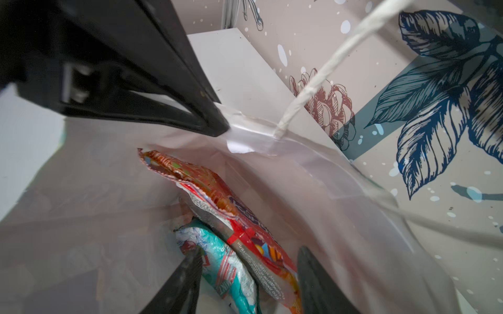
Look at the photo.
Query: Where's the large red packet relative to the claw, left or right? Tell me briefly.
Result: Going by the photo, left.
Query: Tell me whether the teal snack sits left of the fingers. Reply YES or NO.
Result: YES
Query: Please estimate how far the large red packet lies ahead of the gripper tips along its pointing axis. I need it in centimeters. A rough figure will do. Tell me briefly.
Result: Roughly 5 centimeters ahead of the tips.
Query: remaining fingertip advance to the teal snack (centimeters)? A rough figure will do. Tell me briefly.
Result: 7 centimeters along the approach axis.
